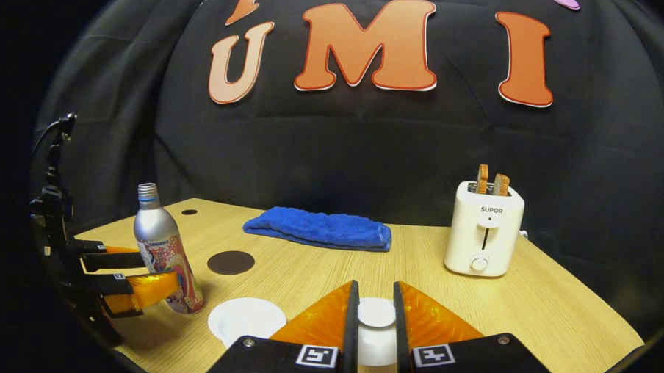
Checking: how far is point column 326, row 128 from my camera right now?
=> About 604 mm.
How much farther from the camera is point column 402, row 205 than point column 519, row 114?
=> About 215 mm.
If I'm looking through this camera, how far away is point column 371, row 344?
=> About 91 mm.
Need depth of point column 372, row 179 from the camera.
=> About 600 mm.
